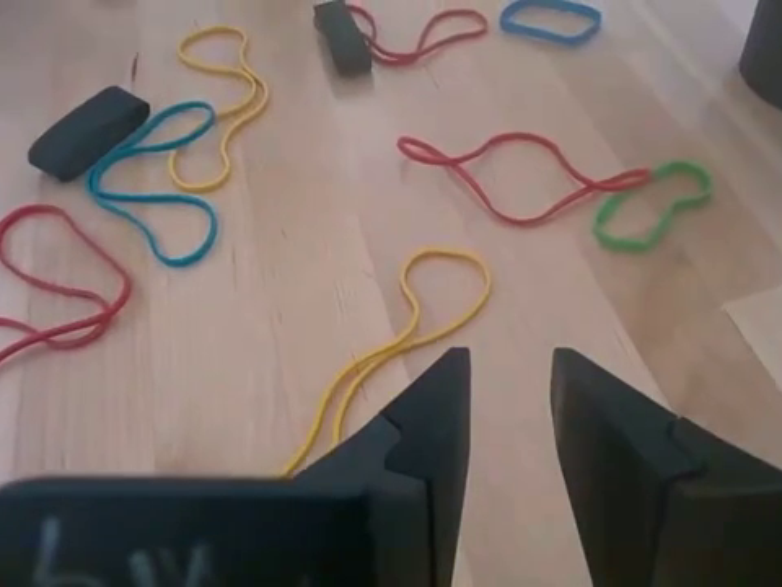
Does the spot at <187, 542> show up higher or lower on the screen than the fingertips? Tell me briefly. In the frame, the spot at <187, 542> appears lower than the fingertips.
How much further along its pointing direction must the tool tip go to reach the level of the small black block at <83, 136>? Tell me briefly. 168 millimetres in the pointing direction.
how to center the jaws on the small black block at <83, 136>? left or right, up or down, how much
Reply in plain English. 194 millimetres left and 37 millimetres up in the end effector's frame.
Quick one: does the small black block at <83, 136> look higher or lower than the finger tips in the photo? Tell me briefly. In the photo, the small black block at <83, 136> appears higher than the finger tips.
